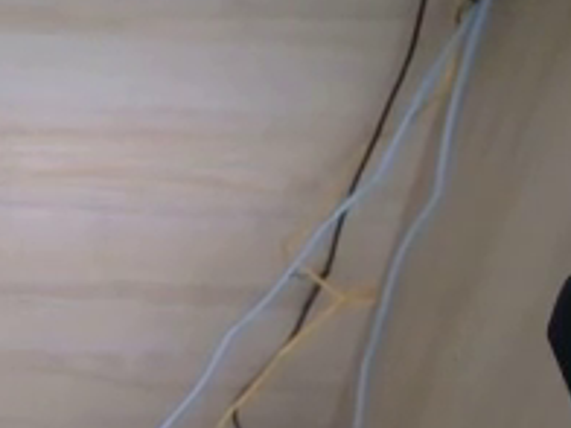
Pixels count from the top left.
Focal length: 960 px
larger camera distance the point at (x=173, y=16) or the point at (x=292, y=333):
the point at (x=292, y=333)
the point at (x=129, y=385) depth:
111.4 centimetres
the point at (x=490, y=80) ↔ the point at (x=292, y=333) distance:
37.8 centimetres
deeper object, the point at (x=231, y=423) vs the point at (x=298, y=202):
the point at (x=231, y=423)
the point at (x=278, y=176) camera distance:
96.4 centimetres
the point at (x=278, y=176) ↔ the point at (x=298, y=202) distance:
4.0 centimetres
